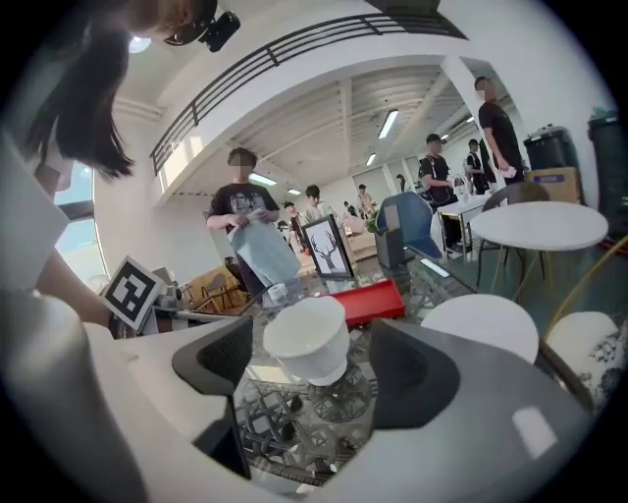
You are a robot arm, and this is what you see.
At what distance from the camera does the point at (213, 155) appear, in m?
The point at (213, 155) sits about 2.09 meters away.
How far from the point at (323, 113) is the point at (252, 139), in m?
About 1.31 meters.
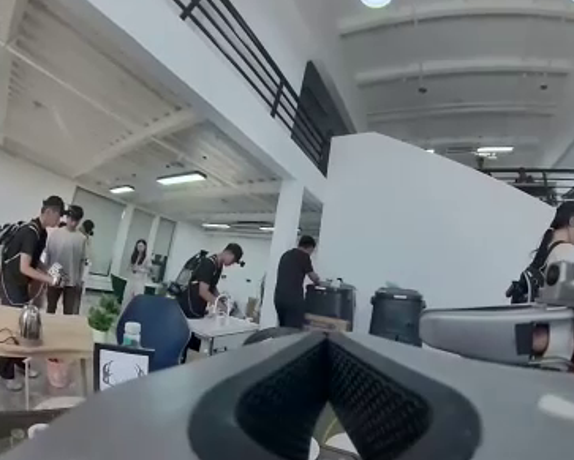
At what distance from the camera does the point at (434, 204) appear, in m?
The point at (434, 204) sits about 2.81 meters away.
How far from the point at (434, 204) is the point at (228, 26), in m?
About 3.27 meters.
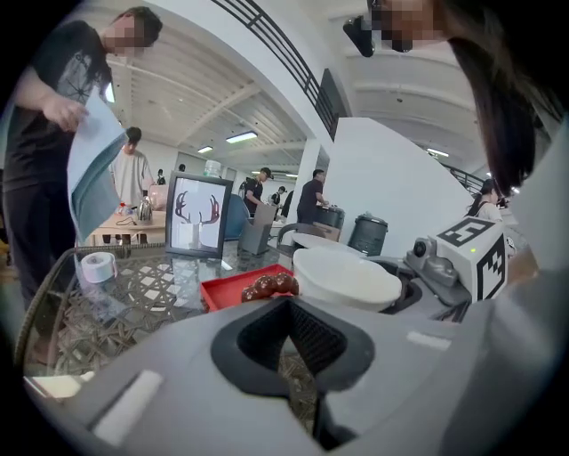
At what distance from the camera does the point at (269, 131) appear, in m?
The point at (269, 131) sits about 2.85 meters away.
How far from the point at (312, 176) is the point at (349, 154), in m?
About 1.15 meters.
